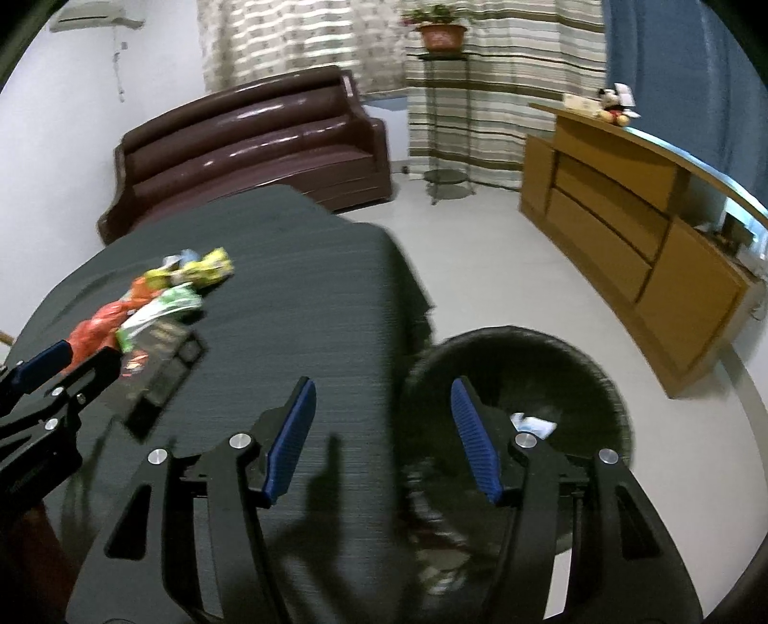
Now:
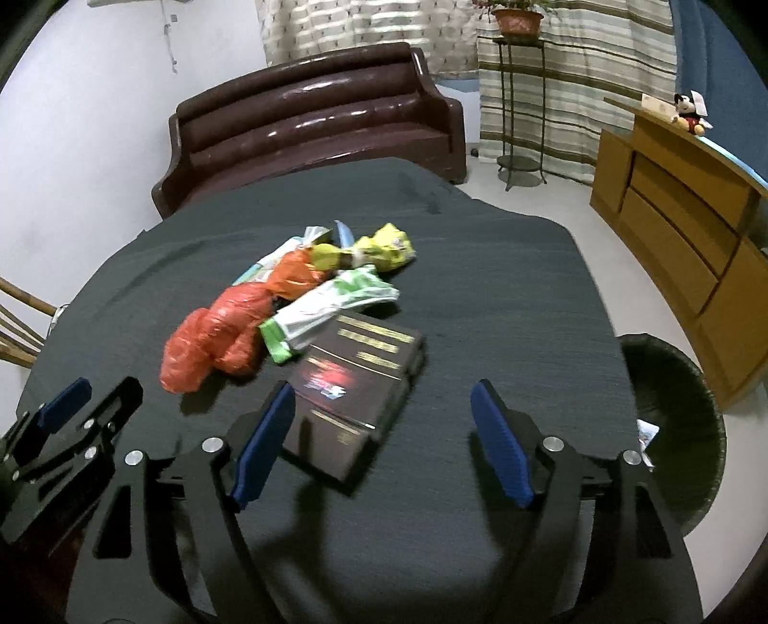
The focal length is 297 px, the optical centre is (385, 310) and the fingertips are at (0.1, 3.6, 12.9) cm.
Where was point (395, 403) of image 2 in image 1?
[166, 380]
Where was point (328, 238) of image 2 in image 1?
[178, 263]
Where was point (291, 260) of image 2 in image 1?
[138, 283]
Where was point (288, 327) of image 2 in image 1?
[128, 330]
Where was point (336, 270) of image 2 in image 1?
[164, 288]
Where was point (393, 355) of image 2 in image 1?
[170, 344]
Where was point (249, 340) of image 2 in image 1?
[110, 342]
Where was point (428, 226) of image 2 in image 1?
[265, 244]
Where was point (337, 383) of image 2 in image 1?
[136, 364]
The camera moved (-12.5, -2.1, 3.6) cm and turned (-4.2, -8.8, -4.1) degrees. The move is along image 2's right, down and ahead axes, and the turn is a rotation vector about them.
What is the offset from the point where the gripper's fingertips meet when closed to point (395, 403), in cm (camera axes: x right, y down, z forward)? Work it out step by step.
Same point in image 1: (166, 380)
Lens distortion: too large to triangulate
Depth ≈ 13.7 cm
Right of the camera = (x - centre x) * depth / focal length = (395 - 385) * 13.7 / 297 = 0.5 cm
Down from the camera = (y - centre y) * depth / focal length = (403 - 310) * 13.7 / 297 = 4.3 cm
From the fingertips = (right, down, depth) - fingertips = (0.5, 4.3, 13.7) - (0.1, 3.6, 12.9) = (0.4, 0.7, 0.8) cm
Would the fingertips close on that exact spot? maybe
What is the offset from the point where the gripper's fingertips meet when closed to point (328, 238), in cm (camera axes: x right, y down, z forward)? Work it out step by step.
Same point in image 1: (178, 263)
Lens distortion: too large to triangulate
Depth ≈ 25.3 cm
Right of the camera ≈ -5.0 cm
Down from the camera ≈ -6.4 cm
From the fingertips = (right, down, depth) - fingertips = (-5.0, -6.4, 25.3) - (0.1, 3.6, 12.9) = (-5.1, -10.0, 12.4) cm
Would the fingertips close on that exact spot? no
